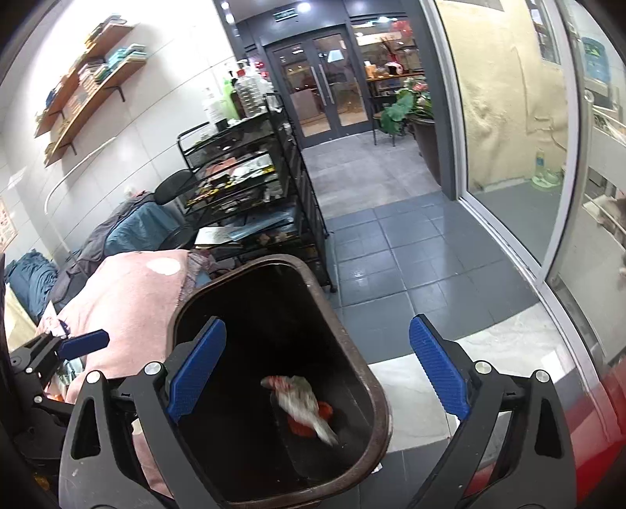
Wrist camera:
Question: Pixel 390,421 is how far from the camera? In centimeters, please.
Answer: 13.8

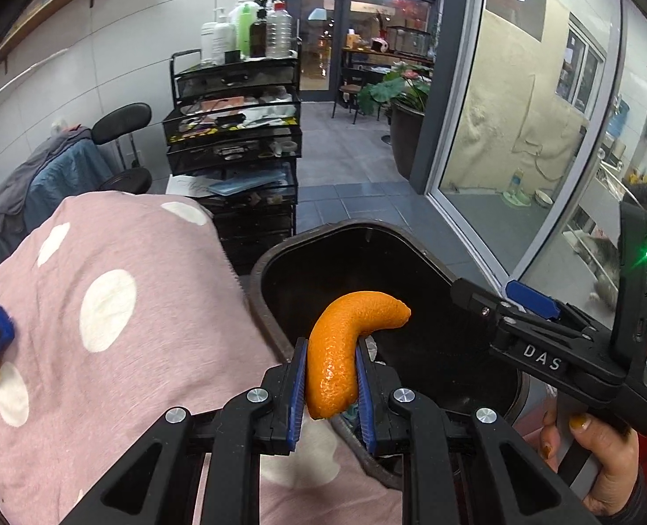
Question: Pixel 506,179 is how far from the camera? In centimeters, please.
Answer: 157.6

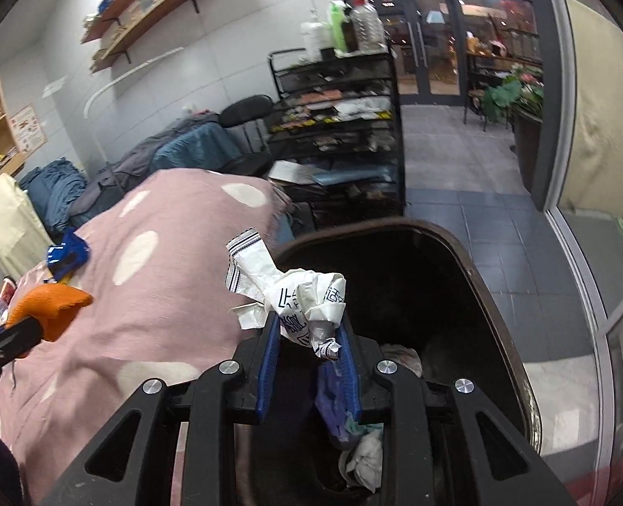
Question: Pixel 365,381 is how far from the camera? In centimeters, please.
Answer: 7.4

